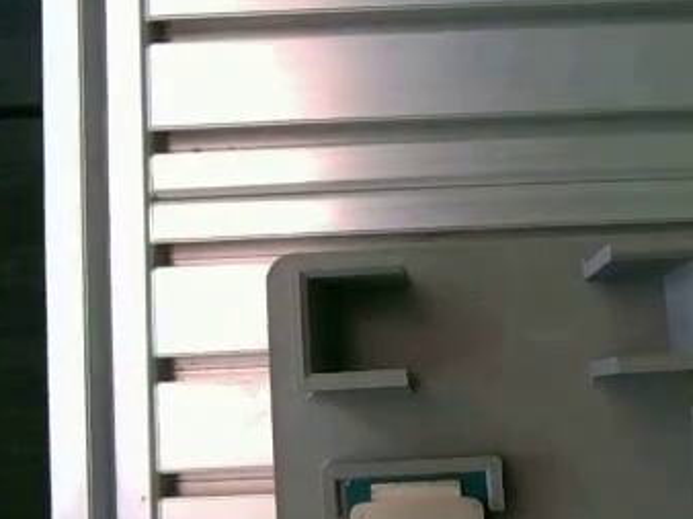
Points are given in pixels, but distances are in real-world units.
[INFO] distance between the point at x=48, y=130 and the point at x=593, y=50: 19.5 centimetres.
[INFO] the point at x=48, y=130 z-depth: 30.4 centimetres.
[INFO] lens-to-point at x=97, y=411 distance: 28.8 centimetres.
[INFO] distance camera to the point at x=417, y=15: 29.9 centimetres.
